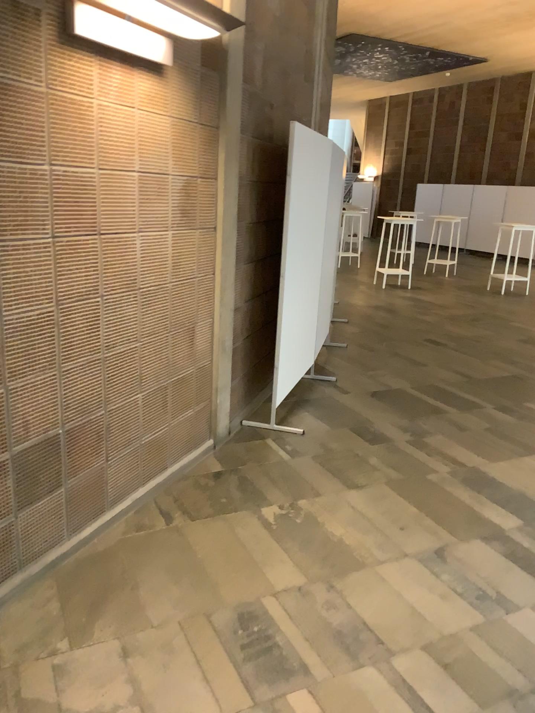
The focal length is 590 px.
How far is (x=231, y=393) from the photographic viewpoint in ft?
12.6

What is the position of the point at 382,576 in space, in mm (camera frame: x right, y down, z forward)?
(473, 929, 2471)

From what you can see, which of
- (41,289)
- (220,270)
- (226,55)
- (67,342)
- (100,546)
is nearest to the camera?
(41,289)

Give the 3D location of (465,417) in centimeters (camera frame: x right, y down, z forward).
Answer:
(144, 47, 434)

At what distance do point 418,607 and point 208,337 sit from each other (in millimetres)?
1796

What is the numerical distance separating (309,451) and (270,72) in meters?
2.44

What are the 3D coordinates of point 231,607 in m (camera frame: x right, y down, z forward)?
(-0.14, 0.96, 2.25)

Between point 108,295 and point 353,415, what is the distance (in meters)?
2.31

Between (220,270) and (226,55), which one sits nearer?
(226,55)

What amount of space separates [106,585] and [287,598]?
28.3 inches

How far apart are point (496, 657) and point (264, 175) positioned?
10.3ft

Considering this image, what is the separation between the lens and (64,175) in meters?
2.16

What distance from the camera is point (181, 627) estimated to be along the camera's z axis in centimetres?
213

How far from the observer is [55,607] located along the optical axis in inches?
86.9

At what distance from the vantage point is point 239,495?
3.09 m

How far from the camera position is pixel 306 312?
4.64 m

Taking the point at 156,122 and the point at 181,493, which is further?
the point at 181,493

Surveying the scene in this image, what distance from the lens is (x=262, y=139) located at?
388 cm

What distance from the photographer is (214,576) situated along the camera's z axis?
2.42m

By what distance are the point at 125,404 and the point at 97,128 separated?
3.91ft

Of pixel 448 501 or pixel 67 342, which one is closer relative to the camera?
pixel 67 342

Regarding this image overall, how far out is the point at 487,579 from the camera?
8.14 feet

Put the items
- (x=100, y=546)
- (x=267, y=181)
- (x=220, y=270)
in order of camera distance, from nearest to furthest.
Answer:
(x=100, y=546)
(x=220, y=270)
(x=267, y=181)
